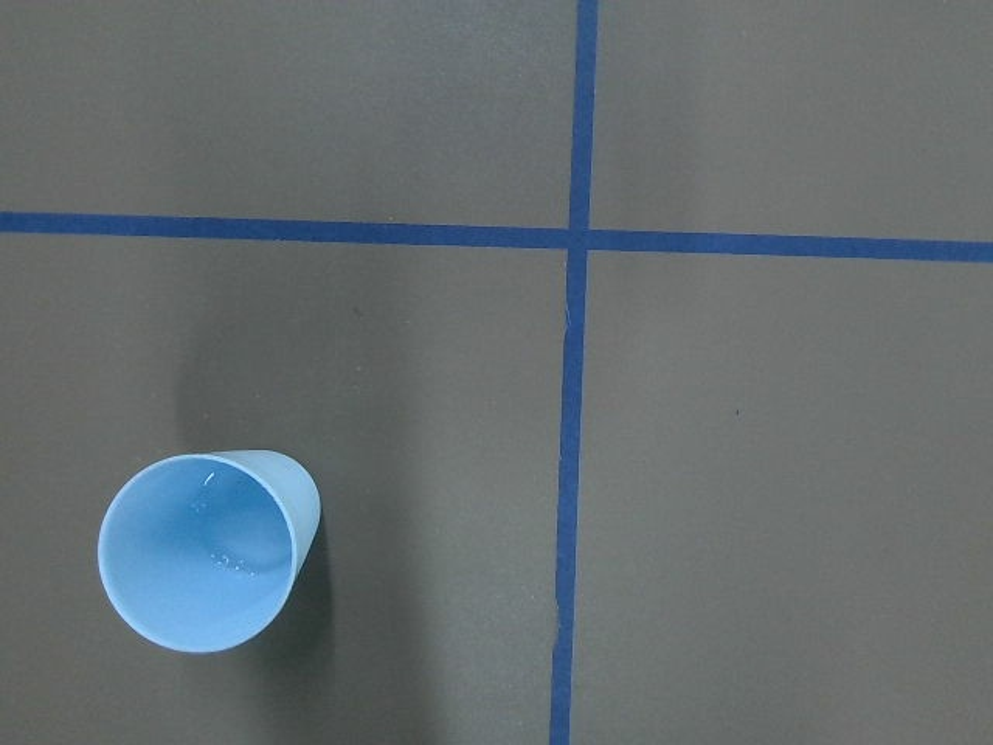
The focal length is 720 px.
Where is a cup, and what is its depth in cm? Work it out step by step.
Position in the image: (205, 534)
Endpoints: (208, 453), (208, 651)
Span in pixels = 651 − 453 = 198 px
Actual span ≈ 8.5 cm
Distance = focal length × actual span / span in pixels = 720 × 8.5 / 198 = 30.9 cm
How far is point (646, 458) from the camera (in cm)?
35.7
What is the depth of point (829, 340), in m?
0.355
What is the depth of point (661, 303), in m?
0.354
